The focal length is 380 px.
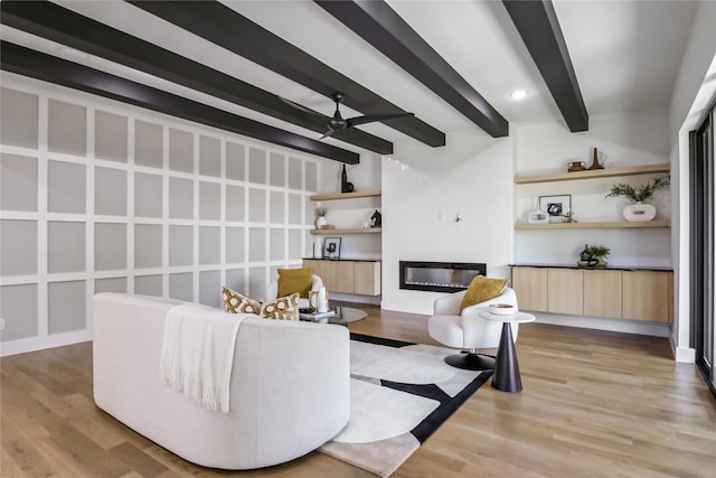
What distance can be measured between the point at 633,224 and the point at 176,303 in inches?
198

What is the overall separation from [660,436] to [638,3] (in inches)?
112

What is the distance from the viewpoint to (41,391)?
9.75 ft

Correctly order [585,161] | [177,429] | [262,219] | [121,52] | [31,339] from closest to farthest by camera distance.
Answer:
[177,429] < [121,52] < [31,339] < [585,161] < [262,219]

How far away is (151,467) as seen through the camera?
199cm

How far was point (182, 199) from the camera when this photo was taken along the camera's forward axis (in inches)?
212

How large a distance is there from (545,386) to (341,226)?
503cm

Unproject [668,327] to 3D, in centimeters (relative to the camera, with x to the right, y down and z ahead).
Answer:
(374, 106, 459)

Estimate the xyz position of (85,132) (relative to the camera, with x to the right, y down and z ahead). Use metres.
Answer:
(-3.14, -1.22, 4.39)

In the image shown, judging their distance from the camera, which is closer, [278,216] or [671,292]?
[671,292]

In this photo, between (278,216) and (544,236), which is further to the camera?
(278,216)

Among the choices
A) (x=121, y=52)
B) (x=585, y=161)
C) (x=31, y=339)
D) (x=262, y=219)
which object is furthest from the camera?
(x=262, y=219)

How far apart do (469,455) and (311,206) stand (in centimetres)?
596

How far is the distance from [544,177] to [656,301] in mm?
1961

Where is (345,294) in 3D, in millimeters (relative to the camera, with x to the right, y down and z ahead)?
(-248, 1080, 7359)

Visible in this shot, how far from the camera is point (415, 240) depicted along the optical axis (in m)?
6.21

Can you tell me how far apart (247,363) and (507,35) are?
3093 millimetres

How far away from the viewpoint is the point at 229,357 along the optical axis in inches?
71.3

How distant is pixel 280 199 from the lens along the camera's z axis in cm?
687

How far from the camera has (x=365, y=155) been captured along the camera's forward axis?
7305 millimetres

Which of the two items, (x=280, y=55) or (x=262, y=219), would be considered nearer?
(x=280, y=55)

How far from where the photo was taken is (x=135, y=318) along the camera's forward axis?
227 cm

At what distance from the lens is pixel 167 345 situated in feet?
6.72
